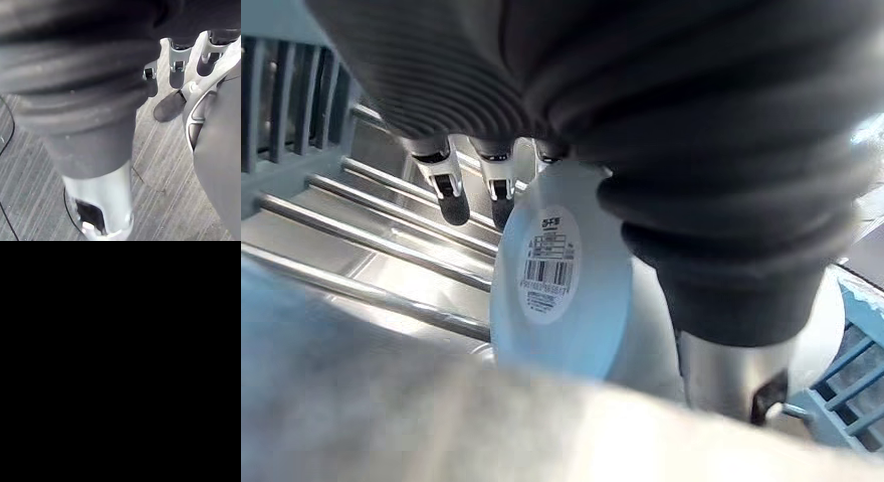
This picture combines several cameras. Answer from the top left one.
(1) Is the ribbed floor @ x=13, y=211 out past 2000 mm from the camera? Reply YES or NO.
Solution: NO.
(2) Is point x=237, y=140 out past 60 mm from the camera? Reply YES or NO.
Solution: YES.
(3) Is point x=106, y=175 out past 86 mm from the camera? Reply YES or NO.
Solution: NO.
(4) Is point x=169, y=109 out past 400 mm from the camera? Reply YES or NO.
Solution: YES.
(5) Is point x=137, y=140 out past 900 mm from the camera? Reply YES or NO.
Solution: NO.
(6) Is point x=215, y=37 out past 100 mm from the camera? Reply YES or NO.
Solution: YES.
